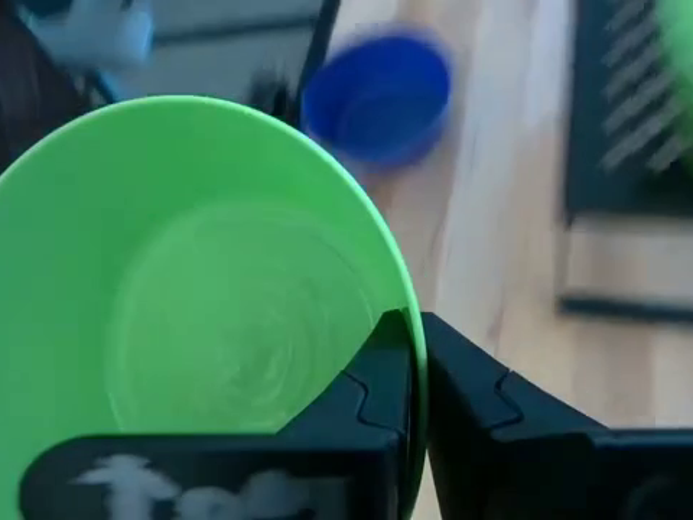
Say which is nearer to the lens: the small blue mini bowl located at (376, 94) or the lime green mini bowl located at (173, 279).

The lime green mini bowl.

Do you know how wide the small blue mini bowl located at (376, 94) is?

About 0.113 m.

